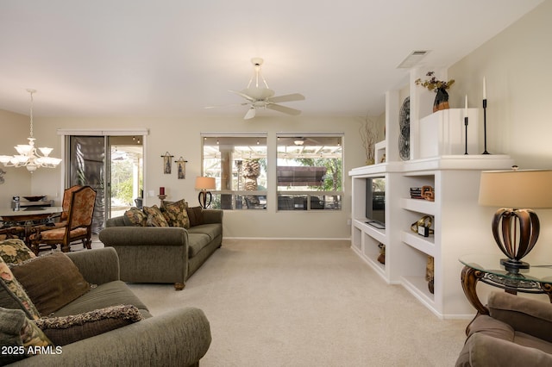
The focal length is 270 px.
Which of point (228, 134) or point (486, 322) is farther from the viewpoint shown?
point (228, 134)

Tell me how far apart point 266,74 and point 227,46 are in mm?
825

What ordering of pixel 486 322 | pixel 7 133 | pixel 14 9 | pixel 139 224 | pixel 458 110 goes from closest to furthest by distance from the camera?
pixel 486 322 < pixel 14 9 < pixel 458 110 < pixel 139 224 < pixel 7 133

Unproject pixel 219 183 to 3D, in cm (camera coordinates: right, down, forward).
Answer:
(-120, -1, 577)

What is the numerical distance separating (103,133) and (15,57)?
275 centimetres

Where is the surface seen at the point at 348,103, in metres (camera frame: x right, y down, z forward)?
(1.26, -1.38, 4.71)

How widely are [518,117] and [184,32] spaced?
2987mm

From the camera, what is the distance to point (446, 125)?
8.83 ft

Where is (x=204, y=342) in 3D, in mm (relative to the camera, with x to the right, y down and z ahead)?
(-300, 672, 1151)

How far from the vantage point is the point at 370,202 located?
436cm

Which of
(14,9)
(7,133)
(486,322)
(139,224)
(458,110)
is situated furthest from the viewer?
(7,133)

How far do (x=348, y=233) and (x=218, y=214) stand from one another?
8.61 ft

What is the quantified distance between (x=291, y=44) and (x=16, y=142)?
577 centimetres

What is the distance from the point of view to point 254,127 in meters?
5.62

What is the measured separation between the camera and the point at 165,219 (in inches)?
149

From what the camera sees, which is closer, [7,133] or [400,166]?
[400,166]

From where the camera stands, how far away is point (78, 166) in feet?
18.6

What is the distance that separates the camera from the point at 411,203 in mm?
2998

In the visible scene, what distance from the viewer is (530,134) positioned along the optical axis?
85.8 inches

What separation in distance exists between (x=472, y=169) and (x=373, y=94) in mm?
2233

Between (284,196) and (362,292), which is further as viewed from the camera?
(284,196)

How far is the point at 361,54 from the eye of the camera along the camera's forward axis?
2.92m

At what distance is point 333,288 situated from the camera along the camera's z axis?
3035 mm
